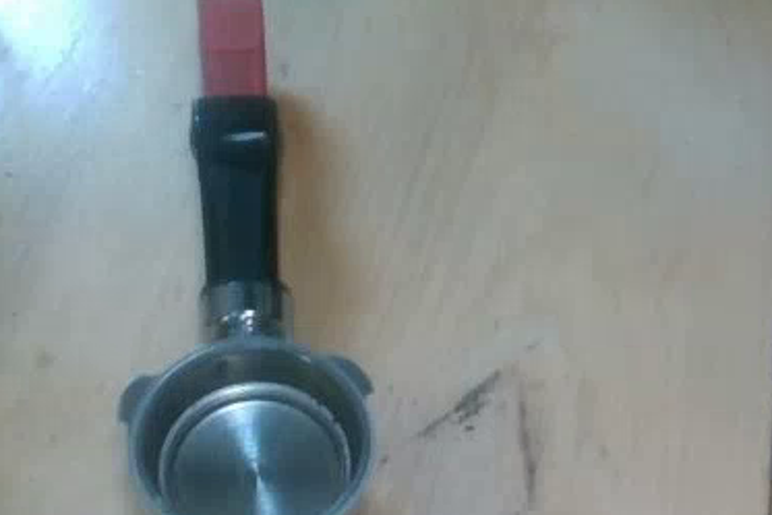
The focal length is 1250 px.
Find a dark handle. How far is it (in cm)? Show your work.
Position in the image: (232, 131)
Edges: (201, 192), (276, 192)
Apparent size = 276 - 201 = 75 px
Actual size ~ 2.2 cm
Depth = focal length * actual size / apparent size = 1250 * 2.2 / 75 = 36.7 cm
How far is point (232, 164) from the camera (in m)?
0.377
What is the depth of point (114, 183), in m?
0.402
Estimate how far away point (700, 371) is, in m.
0.387
